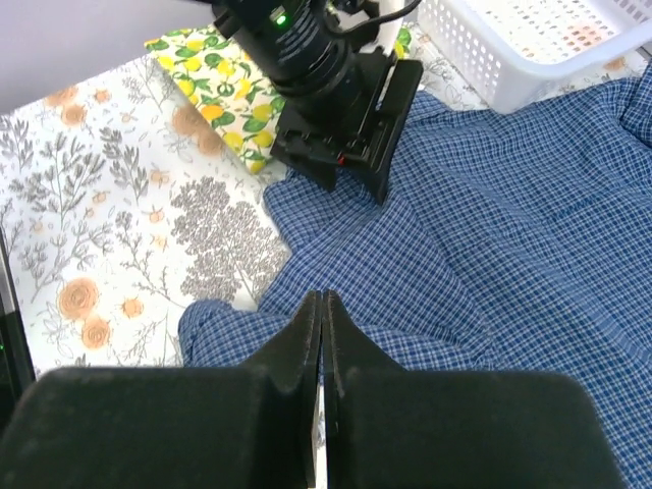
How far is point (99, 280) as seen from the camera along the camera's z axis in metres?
0.38

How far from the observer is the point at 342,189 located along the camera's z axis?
1.281 feet

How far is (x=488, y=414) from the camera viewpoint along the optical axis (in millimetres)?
32

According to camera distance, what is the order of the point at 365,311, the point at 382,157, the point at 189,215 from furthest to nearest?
the point at 189,215 → the point at 365,311 → the point at 382,157

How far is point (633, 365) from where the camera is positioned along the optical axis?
0.33 m

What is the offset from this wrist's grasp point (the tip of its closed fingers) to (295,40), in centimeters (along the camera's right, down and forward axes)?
(-1.6, -13.6, 7.3)

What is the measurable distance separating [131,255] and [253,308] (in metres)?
0.14

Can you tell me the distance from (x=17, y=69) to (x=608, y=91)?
2.131 feet

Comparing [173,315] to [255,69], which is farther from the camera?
[255,69]

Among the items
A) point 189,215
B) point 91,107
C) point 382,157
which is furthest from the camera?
point 91,107

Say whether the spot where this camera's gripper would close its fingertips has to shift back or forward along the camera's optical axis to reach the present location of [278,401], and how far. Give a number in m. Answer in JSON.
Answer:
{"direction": "back", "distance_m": 0.106}

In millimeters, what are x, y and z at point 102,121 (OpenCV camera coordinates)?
(-253, -144, 449)

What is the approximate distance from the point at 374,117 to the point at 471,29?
0.17 metres

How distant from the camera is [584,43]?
0.45 m

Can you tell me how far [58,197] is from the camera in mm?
418

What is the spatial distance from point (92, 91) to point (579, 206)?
0.54 m

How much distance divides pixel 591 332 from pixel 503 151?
19.1 cm

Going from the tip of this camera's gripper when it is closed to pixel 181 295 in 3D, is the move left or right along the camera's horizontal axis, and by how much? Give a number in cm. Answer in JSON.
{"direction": "left", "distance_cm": 13.4}

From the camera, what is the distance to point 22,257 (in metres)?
0.40

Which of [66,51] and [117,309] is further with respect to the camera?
[66,51]

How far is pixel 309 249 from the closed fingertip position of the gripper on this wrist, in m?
0.22

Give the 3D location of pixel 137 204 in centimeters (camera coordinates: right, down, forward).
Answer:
(-19.5, -4.6, 41.0)

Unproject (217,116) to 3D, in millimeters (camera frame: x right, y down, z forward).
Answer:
(-111, -136, 409)

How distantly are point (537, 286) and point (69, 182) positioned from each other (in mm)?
479

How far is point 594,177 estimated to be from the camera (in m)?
0.39

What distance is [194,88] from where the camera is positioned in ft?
1.40
